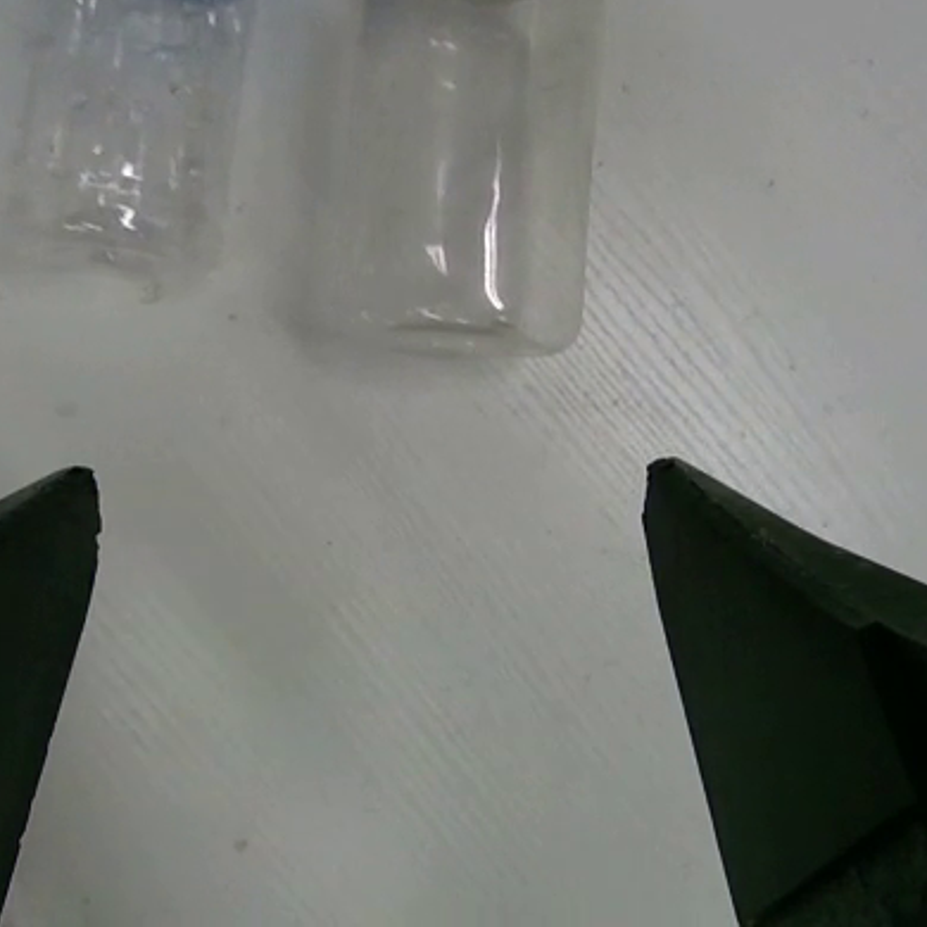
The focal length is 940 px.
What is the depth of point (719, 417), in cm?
31.8
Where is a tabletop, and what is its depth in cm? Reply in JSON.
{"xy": [875, 143], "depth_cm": 32.8}
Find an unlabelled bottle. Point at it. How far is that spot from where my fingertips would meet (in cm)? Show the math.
Where the fingertips would meet: at (371, 485), depth ~ 14.9 cm
Unlabelled bottle: at (459, 143), depth ~ 31.4 cm
Forward = object depth - fingertip depth = 31.4 - 14.9 = 16.5 cm
Right of the fingertips ~ 2.4 cm
Down from the fingertips ~ -9.3 cm
Distance = sqrt(forward**2 + right**2 + down**2) = sqrt(16.5**2 + 2.4**2 + (-9.3)**2) = 19.1 cm
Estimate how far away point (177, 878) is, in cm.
29.4
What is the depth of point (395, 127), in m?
0.313
